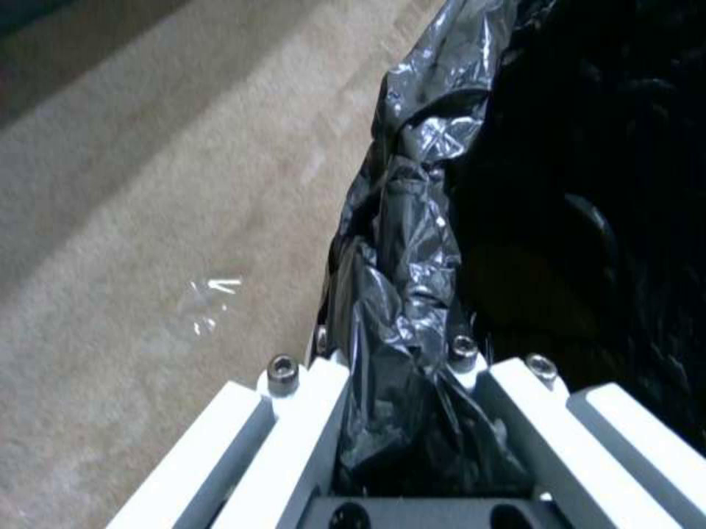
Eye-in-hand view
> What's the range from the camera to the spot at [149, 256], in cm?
Around 45.0 centimeters.
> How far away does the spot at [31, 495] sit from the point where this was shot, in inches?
Around 12.9 inches.
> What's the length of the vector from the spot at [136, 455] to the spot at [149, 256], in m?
Around 0.179 meters.
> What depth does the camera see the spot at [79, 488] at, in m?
Around 0.342 meters.
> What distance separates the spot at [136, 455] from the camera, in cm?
Around 36.6 centimeters.
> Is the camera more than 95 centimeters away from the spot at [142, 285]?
No.
